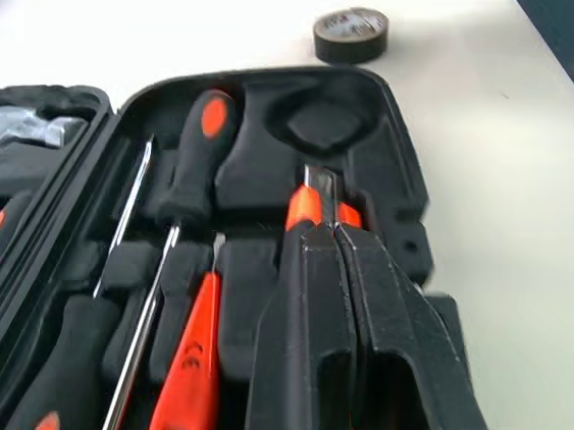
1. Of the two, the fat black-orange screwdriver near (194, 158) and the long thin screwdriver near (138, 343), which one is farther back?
the fat black-orange screwdriver
